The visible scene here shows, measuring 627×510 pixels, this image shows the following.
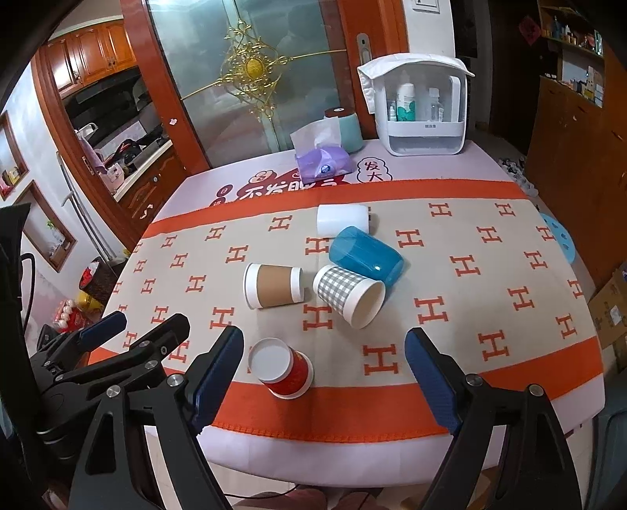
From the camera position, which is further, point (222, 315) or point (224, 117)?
point (224, 117)

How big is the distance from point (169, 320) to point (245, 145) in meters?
0.883

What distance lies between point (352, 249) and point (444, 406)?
1.018 ft

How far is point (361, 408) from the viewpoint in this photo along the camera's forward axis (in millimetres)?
276

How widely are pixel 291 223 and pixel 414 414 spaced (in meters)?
0.437

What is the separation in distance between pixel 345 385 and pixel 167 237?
63.5 centimetres

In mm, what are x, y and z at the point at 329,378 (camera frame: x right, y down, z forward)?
(8, 151, 311)

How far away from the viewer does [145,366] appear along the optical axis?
8.2cm

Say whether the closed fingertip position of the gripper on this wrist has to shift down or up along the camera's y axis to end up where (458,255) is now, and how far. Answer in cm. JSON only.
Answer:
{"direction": "up", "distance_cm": 6.2}

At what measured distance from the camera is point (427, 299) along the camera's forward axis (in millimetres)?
356

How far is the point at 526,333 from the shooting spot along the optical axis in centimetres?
27.6

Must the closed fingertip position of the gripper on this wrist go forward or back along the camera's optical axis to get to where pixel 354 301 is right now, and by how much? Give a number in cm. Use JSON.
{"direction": "forward", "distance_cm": 17.4}

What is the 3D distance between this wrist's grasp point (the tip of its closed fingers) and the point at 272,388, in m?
0.195

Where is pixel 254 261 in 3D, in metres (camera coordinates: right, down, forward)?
(-0.140, -0.017, 0.474)

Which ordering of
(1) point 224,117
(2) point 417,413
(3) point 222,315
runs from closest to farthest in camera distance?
1. (2) point 417,413
2. (3) point 222,315
3. (1) point 224,117

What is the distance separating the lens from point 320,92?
2.194ft

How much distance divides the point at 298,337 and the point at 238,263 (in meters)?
0.219

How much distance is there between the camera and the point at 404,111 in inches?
20.92

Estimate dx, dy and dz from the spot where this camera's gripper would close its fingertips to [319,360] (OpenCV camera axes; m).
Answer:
(-0.007, 0.094, 0.200)

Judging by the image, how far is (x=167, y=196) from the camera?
5.153ft

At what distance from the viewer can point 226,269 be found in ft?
1.560

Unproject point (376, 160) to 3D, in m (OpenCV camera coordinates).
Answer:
(0.152, -0.319, 0.643)

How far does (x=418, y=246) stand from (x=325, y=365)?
10.65 inches

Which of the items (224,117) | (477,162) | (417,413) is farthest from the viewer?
(224,117)

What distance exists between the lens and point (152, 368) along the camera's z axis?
3.22 inches

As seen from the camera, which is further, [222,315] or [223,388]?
[222,315]
